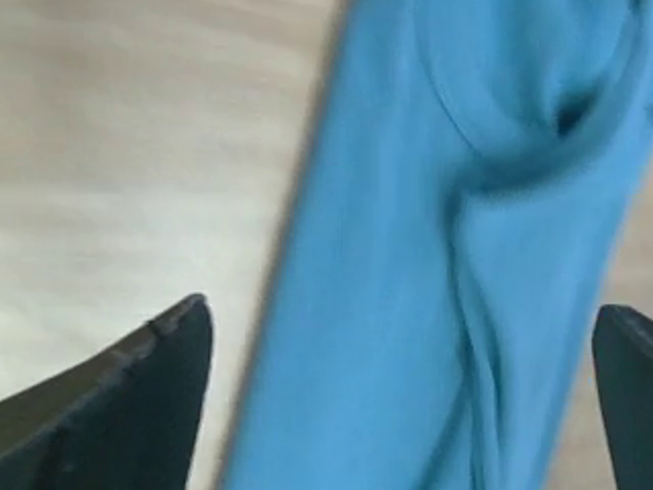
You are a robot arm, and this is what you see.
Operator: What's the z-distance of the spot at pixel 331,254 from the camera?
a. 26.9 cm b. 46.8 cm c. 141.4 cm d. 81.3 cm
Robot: a
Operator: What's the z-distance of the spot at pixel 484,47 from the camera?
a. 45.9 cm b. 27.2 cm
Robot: b
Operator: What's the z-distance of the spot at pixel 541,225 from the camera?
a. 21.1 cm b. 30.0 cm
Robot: b
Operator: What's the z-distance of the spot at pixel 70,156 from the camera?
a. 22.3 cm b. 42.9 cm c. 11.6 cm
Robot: a
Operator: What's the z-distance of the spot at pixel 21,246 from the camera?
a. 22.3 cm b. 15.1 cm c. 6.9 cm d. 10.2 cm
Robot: a
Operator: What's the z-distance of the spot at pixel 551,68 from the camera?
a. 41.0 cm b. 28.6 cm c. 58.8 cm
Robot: b
